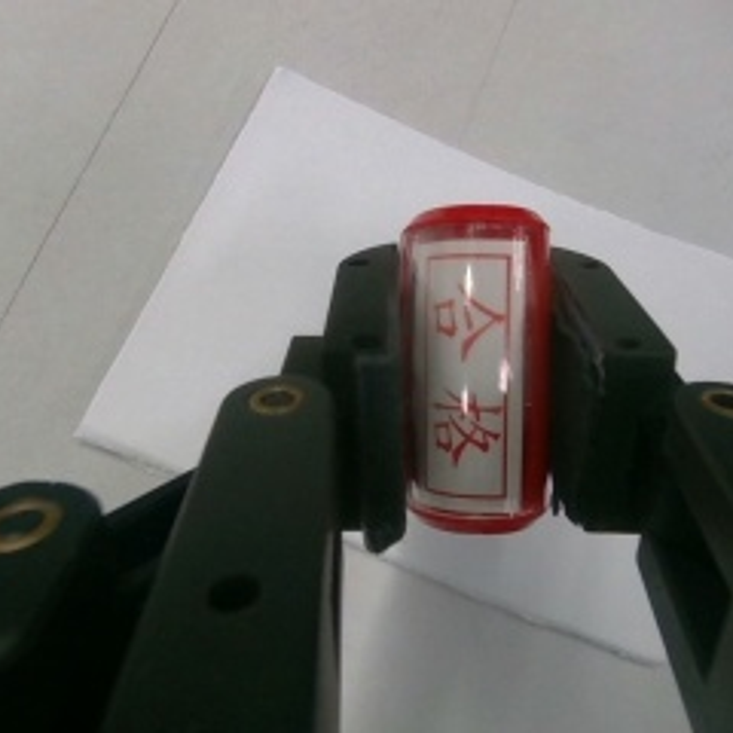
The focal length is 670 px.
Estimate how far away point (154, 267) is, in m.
0.171
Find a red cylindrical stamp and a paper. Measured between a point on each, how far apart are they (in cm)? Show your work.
Red cylindrical stamp: pixel (477, 270), depth: about 9.5 cm
Paper: pixel (334, 175), depth: about 17.9 cm
Offset in the image plane: about 4.9 cm
Depth offset = 17.9 - 9.5 = 8.4 cm
Total distance = sqrt(offset in the image plane^2 + depth offset^2) = sqrt(4.9^2 + 8.4^2) = 9.7 cm
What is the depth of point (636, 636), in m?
0.159
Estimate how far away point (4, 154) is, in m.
0.175
